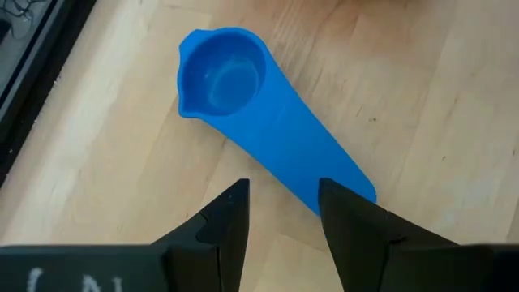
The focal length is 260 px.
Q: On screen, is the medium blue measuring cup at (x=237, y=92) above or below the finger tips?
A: The medium blue measuring cup at (x=237, y=92) appears above the finger tips in the picture.
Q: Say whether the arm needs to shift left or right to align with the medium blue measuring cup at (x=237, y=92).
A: My answer: left.
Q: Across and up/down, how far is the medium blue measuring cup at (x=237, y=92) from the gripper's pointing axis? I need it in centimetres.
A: The gripper should go 2.4 centimetres left and 3.4 centimetres up.
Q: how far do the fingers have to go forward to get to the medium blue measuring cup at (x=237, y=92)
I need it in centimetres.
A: Roughly 5.6 centimetres ahead of the tips.
